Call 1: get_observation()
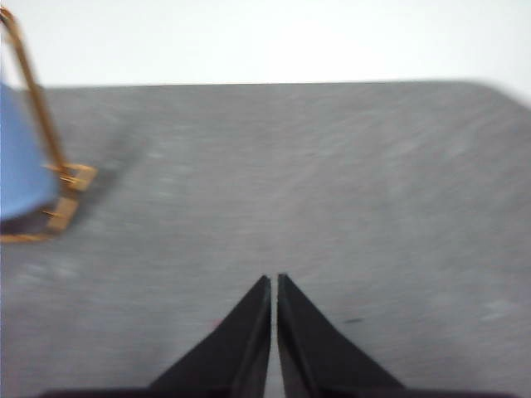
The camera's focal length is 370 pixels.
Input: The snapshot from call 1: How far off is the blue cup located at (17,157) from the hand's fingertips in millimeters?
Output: 259
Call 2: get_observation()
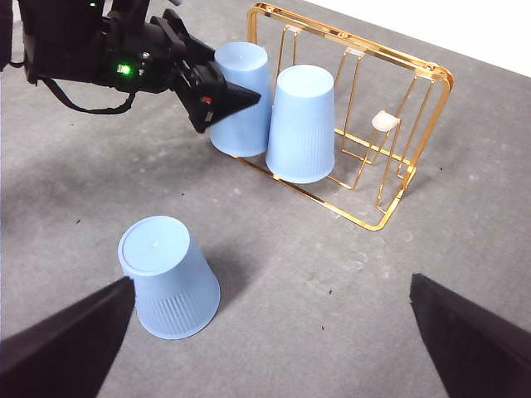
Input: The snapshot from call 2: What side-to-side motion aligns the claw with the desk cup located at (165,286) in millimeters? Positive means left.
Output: 84
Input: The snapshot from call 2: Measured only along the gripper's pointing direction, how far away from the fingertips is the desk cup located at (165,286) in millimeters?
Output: 145
